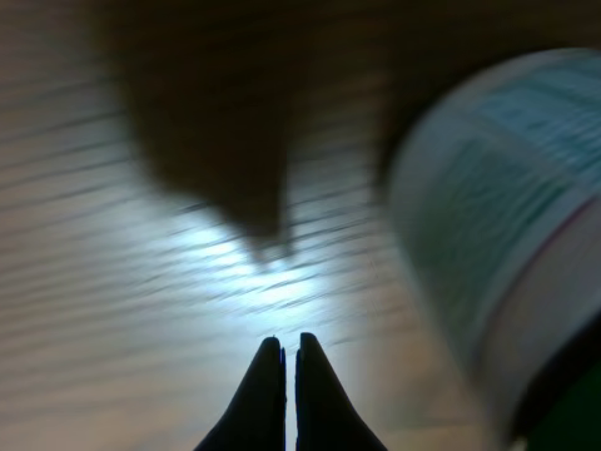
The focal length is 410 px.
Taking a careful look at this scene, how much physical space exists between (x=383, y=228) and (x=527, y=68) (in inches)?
1.83

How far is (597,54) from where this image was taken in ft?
0.275

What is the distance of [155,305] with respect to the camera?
10.9 cm

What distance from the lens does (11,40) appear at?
7.3 centimetres

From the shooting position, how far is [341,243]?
0.349 ft

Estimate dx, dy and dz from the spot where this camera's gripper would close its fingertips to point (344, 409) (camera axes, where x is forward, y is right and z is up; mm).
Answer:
(-33, 11, 6)

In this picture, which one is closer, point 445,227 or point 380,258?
point 445,227

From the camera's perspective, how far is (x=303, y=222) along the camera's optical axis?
0.102 meters

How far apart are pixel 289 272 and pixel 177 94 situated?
0.174 ft

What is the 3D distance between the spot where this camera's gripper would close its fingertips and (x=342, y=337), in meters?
0.035

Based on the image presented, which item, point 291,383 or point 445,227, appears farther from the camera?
point 291,383

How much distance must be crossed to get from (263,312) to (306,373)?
0.044 m

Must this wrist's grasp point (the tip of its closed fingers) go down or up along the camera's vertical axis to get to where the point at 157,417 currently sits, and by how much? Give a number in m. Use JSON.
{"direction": "down", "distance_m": 0.030}

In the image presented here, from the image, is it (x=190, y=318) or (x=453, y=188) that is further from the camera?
(x=190, y=318)

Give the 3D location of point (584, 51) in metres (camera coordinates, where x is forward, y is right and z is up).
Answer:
(0.085, 0.058, 0.036)

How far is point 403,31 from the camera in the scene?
82mm

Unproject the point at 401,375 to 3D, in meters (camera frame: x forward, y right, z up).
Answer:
(0.138, 0.034, -0.050)

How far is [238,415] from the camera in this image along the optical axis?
0.197ft

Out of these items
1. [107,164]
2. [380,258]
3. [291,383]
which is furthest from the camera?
[291,383]

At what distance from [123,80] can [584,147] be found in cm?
8.1

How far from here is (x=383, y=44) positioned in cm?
8.3

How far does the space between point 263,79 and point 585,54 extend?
6.5cm

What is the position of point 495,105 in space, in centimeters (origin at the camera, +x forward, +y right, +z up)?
(7.8, 3.7, 2.3)

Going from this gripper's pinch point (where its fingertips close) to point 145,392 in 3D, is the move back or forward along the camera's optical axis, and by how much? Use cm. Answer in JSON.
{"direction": "forward", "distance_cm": 3.2}

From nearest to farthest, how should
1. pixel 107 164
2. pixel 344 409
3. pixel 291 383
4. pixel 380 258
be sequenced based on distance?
pixel 344 409, pixel 107 164, pixel 380 258, pixel 291 383

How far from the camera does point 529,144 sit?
0.223 feet
